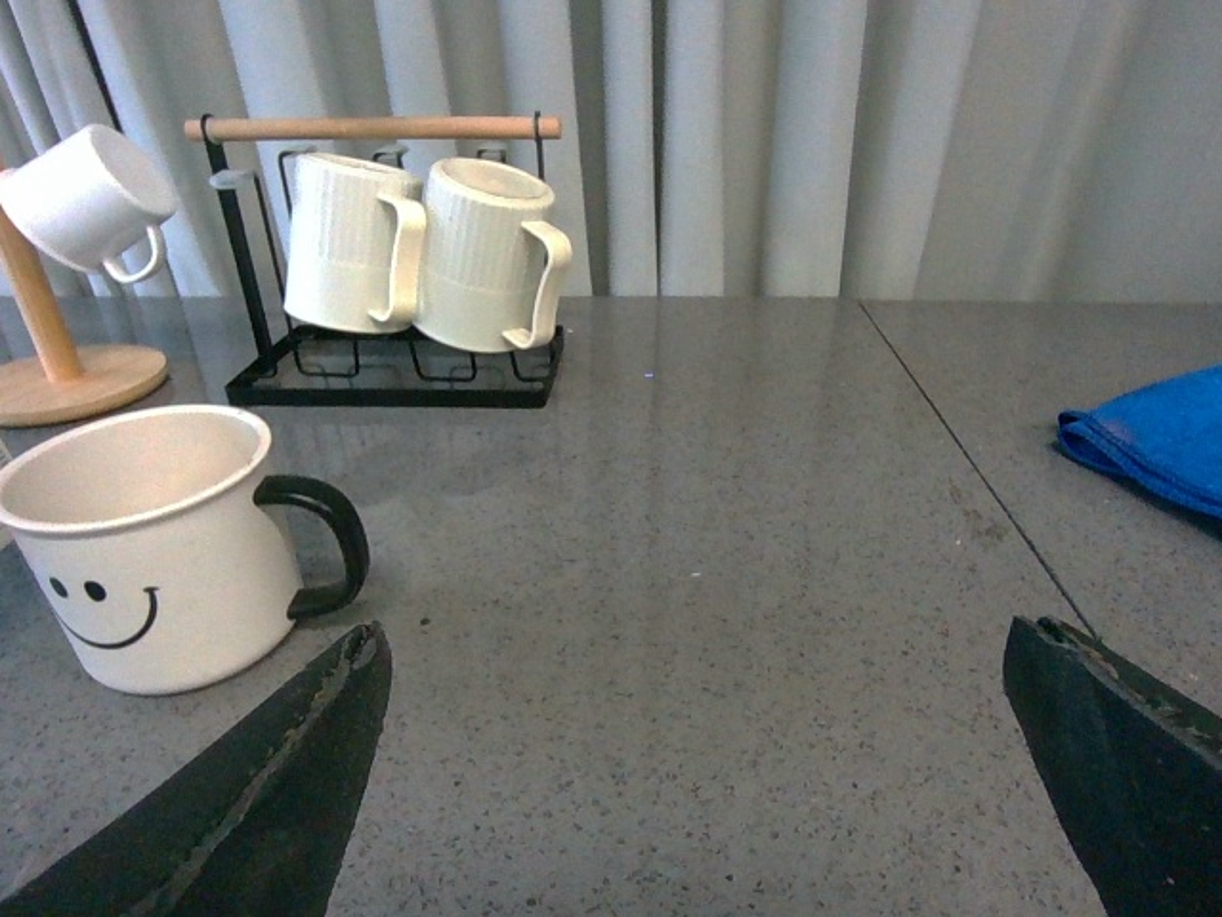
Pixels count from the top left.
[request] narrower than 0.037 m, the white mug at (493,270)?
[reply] No.
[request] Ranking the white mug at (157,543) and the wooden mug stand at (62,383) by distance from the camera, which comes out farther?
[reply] The wooden mug stand.
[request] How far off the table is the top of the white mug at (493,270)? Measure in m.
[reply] 0.146 m.
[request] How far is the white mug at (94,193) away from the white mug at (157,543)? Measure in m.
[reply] 0.299 m.
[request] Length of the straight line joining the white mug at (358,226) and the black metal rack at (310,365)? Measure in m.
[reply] 0.162 m.
